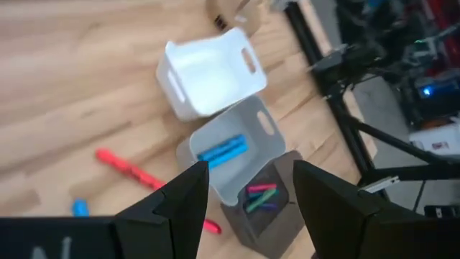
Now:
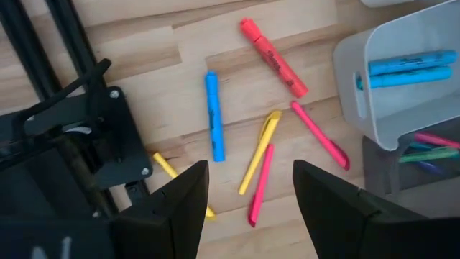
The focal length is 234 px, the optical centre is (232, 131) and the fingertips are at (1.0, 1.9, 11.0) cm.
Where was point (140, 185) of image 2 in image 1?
out of view
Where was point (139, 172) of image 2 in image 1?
out of view
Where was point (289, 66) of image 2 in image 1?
[147, 173]
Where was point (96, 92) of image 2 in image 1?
out of view
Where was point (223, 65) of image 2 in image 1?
[89, 191]
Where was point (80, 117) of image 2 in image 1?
out of view
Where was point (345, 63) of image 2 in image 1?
[185, 159]
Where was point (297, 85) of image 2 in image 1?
[157, 185]
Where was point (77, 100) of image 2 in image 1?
out of view
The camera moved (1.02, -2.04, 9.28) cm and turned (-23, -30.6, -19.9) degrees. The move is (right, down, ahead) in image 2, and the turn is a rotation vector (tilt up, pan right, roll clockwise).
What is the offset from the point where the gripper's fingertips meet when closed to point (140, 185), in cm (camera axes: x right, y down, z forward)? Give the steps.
Same point in image 1: out of view, so can't triangulate
Estimated depth: about 31.7 cm
Right of the camera = (x - centre x) * depth / focal length = (140 - 232) * 31.7 / 234 = -12.5 cm
Down from the camera = (y - centre y) * depth / focal length = (185 - 131) * 31.7 / 234 = 7.3 cm
From the fingertips = (right, down, depth) - fingertips = (-12.5, 7.3, 31.7) - (1.0, 1.9, 11.0) = (-13.5, 5.4, 20.7) cm
Between the fingers? no
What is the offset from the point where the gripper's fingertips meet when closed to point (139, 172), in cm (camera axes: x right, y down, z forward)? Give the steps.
Same point in image 1: out of view, so can't triangulate
Estimated depth: about 30.8 cm
Right of the camera = (x - centre x) * depth / focal length = (139 - 232) * 30.8 / 234 = -12.2 cm
Down from the camera = (y - centre y) * depth / focal length = (172 - 131) * 30.8 / 234 = 5.4 cm
From the fingertips = (right, down, depth) - fingertips = (-12.2, 5.4, 30.8) - (1.0, 1.9, 11.0) = (-13.2, 3.5, 19.8) cm
Between the fingers? no
